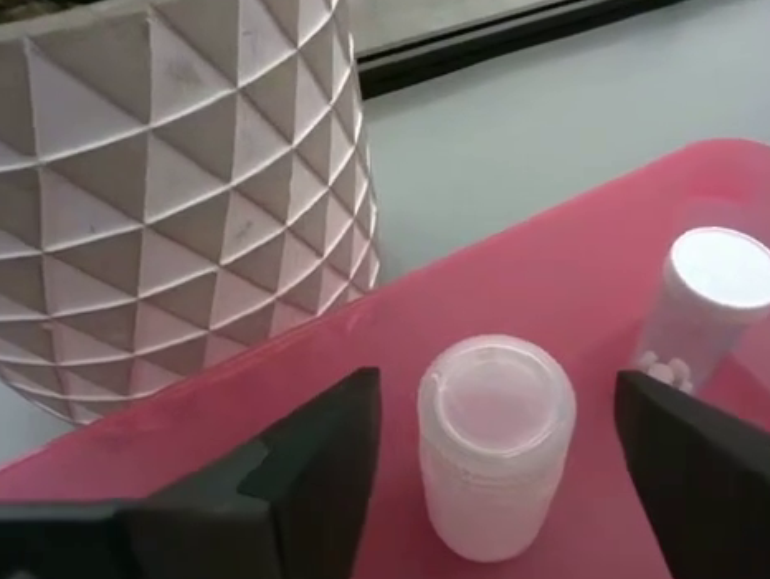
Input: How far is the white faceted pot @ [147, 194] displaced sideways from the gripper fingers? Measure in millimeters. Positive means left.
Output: 64
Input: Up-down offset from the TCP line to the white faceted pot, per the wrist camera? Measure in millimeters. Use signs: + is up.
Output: 40
